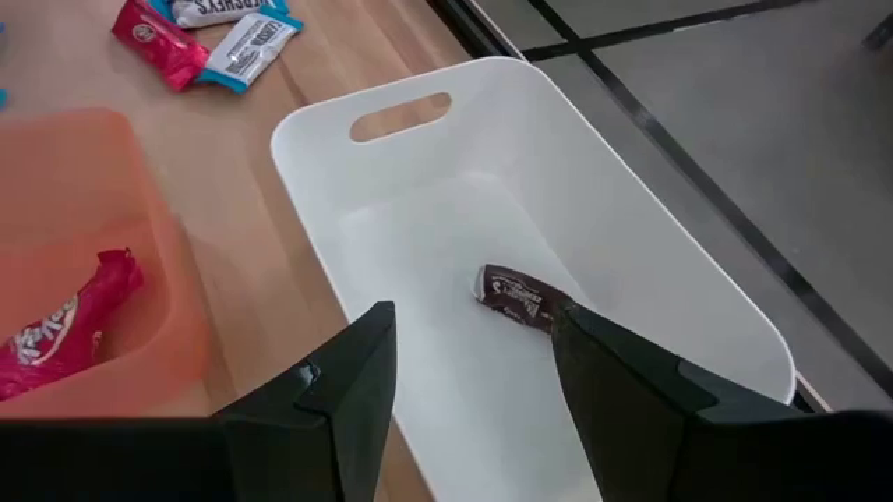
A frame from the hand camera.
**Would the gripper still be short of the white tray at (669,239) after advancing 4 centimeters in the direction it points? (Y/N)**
Y.

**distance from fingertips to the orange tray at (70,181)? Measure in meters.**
0.226 meters.

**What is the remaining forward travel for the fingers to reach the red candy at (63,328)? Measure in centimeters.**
7.0 centimeters.

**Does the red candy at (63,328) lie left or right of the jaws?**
Left.

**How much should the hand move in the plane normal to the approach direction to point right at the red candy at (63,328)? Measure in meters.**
Left: 0.172 meters, down: 0.043 meters.

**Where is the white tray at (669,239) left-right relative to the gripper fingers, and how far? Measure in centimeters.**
Right: 8.4 centimeters.

